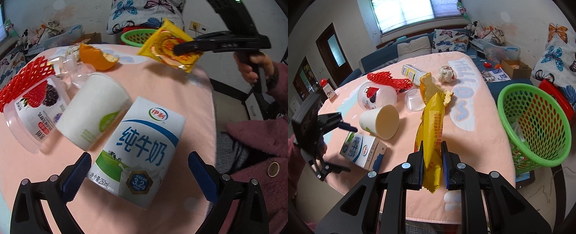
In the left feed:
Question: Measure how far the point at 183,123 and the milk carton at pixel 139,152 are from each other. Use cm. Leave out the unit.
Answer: 6.1

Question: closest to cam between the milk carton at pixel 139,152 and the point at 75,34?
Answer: milk carton at pixel 139,152

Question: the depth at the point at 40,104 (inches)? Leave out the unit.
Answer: 4.1

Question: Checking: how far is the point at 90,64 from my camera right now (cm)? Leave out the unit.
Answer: 21.4

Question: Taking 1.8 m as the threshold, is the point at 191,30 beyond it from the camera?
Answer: No

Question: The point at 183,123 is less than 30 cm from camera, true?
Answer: Yes

